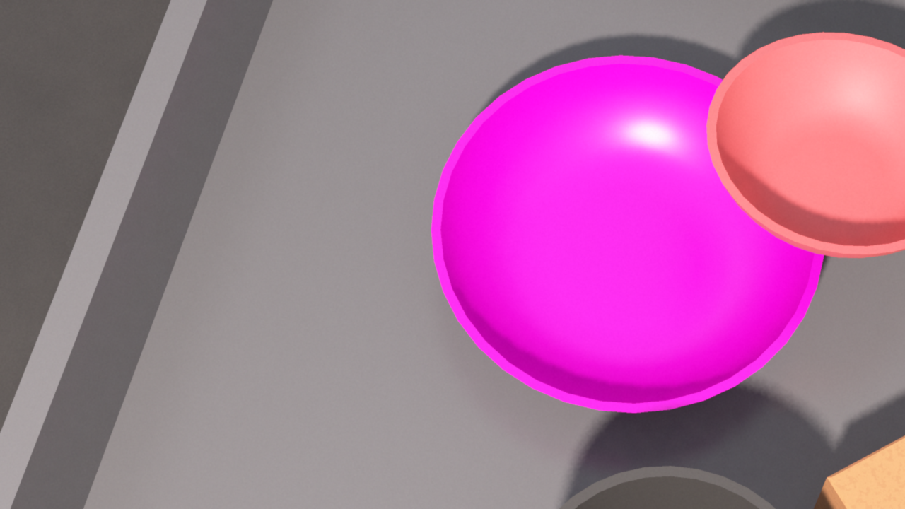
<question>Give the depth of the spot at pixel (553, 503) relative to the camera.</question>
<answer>Roughly 27.3 in.</answer>
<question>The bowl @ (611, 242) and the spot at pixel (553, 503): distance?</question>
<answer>Roughly 3.6 in.</answer>
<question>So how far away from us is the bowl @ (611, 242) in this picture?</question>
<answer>Roughly 28.5 in.</answer>
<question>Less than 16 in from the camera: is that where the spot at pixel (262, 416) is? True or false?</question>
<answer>False.</answer>
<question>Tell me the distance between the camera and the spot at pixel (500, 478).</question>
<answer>Roughly 27.4 in.</answer>
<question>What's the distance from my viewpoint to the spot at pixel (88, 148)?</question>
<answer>Roughly 29.5 in.</answer>
